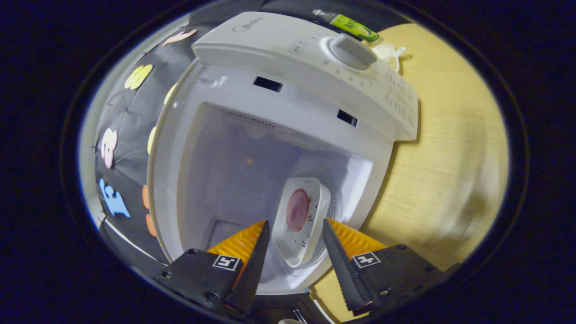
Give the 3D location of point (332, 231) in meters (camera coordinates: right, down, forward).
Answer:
(0.037, 0.066, 0.110)

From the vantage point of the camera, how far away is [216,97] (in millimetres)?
87

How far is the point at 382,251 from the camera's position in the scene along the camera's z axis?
0.201 ft

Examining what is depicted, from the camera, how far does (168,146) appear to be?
3.25 inches

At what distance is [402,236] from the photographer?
0.11 m

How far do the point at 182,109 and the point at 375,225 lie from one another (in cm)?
25.3

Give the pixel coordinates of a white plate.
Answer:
[300,234]

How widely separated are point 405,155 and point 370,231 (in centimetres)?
12.1

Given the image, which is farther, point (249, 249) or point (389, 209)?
point (389, 209)

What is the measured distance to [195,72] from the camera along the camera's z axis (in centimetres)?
7.2

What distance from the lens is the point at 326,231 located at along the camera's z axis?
0.12 m

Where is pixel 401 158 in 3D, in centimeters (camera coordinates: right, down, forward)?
(13.3, -1.0, 13.6)

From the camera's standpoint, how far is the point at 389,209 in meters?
0.14

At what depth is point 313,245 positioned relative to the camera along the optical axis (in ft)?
0.45

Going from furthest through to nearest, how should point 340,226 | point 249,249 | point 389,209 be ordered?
point 389,209, point 340,226, point 249,249

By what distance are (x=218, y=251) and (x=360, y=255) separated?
9.3 centimetres

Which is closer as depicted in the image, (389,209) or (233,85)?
(233,85)

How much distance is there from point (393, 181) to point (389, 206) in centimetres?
3.6
